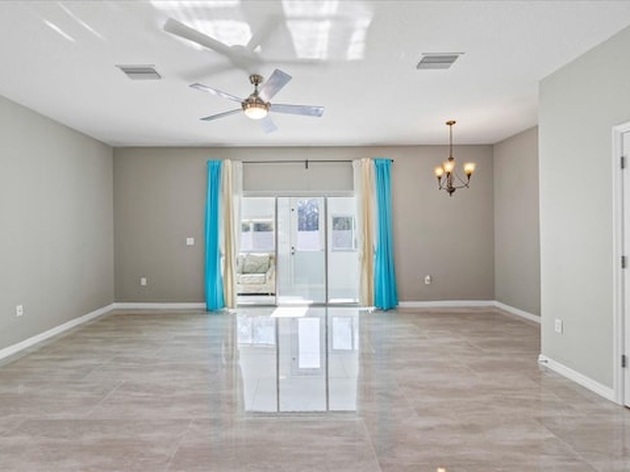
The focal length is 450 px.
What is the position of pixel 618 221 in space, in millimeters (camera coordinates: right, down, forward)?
(2208, -105, 3407)

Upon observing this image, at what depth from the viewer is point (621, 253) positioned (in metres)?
3.39

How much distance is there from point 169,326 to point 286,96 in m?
3.45

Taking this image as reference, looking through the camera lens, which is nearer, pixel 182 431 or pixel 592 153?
pixel 182 431

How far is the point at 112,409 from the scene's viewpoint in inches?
127

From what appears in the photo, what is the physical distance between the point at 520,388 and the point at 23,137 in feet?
18.3

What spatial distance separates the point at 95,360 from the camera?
4.45 meters

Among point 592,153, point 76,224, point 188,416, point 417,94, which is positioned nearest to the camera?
point 188,416

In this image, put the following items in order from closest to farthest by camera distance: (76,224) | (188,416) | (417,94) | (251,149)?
1. (188,416)
2. (417,94)
3. (76,224)
4. (251,149)

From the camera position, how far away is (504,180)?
23.8 feet

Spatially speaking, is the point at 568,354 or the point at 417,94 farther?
the point at 417,94

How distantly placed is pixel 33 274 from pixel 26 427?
2.72 m

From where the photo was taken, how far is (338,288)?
303 inches

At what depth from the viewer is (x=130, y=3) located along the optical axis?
279 cm

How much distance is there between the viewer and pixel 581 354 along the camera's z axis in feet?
12.6

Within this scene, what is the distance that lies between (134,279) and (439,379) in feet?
17.6

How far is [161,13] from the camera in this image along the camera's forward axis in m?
2.93

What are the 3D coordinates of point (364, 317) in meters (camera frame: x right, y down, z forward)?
(0.73, 1.20, 6.69)

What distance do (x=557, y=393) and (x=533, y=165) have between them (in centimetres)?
375

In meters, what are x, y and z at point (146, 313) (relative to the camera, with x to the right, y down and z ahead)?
(-2.67, 1.23, 7.01)

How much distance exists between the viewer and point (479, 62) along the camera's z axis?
3.93 meters

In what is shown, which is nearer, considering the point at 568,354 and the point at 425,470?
the point at 425,470

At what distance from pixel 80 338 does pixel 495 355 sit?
475 cm
